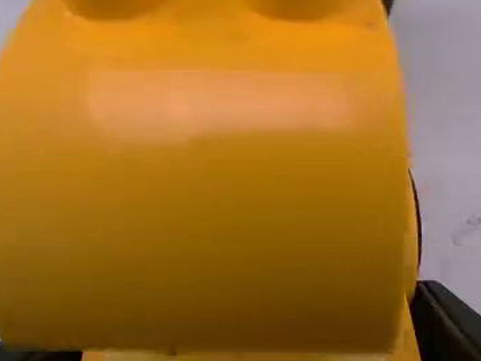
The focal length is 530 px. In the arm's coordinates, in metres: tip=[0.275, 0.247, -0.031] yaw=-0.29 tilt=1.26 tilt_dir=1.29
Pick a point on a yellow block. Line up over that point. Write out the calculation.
Yellow block: pixel (191, 174)
Going straight down, the gripper lands at: (258, 314)
Gap right in the picture: about -0.003 m
Gap up in the picture: about -0.018 m (measured in the arm's xy plane; from this camera angle, the point appears above the landing spot)
Picture right, in the arm's axes = (cos(yaw), sin(yaw)) = (cos(-0.29), sin(-0.29)) = (0.958, -0.286)
Picture up, in the arm's axes = (-sin(yaw), cos(yaw)) = (0.286, 0.958)
Move = gap right * picture right + gap up * picture up = -0.003 * (0.958, -0.286) + (-0.018) * (0.286, 0.958) = (-0.008, -0.016) m
Target = tip + move = (0.275, 0.247) + (-0.008, -0.016) = (0.267, 0.231) m
Length of the move = sqrt((-0.008)^2 + (-0.016)^2) = 0.018 m
Lined up before moving (within 0.02 m)? 0.018 < 0.02, so yes
